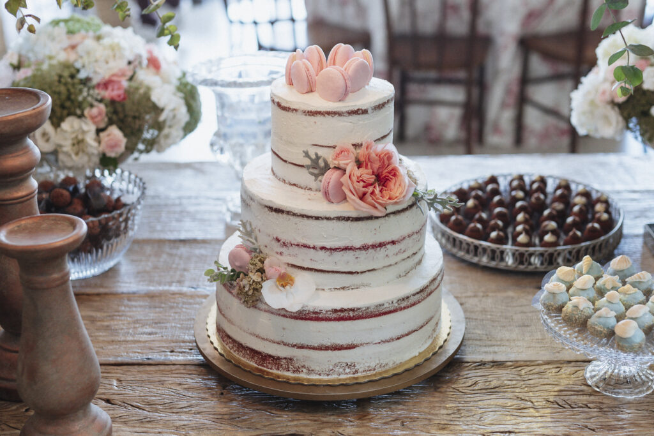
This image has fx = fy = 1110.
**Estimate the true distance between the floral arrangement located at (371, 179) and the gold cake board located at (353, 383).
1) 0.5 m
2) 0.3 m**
2) 0.3 m

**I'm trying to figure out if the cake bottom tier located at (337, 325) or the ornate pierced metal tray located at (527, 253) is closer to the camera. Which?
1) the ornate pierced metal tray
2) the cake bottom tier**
2) the cake bottom tier

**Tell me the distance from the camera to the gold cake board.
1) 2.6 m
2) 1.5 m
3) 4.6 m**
2) 1.5 m

